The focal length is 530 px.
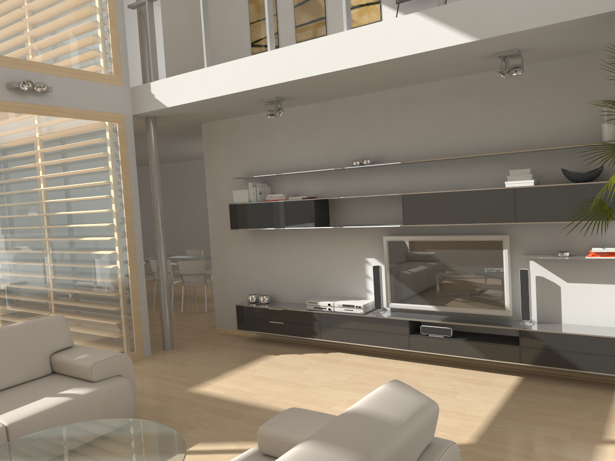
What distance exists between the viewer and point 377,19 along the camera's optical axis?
532 cm

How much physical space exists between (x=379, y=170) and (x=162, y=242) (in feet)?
8.55

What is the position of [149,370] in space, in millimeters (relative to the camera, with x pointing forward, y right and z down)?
(5473, -1620, 1441)

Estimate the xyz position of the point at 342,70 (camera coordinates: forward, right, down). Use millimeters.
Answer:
(4384, 284, -1317)

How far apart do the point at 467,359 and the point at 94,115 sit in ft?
14.6

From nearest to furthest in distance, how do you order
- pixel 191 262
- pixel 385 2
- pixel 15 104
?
pixel 15 104
pixel 385 2
pixel 191 262

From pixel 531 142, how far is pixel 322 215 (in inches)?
85.9

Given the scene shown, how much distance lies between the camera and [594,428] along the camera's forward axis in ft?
11.8

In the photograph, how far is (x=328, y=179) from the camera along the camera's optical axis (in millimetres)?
5809

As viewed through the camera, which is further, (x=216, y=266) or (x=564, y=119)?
(x=216, y=266)

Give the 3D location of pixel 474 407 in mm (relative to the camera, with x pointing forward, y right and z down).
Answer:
(4072, 1279, 1352)

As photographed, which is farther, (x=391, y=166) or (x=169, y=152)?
(x=169, y=152)

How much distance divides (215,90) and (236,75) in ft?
0.99

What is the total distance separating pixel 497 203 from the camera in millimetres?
4524

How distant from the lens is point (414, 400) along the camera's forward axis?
7.29ft

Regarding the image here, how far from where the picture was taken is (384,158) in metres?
5.41

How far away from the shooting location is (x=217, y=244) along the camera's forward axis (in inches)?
269

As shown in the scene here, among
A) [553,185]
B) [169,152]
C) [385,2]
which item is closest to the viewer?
[553,185]

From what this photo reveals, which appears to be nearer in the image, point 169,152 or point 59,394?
point 59,394

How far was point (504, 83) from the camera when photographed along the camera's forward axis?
4694mm

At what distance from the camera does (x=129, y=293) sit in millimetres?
5817

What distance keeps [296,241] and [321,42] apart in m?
2.40

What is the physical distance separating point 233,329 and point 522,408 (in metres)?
3.79
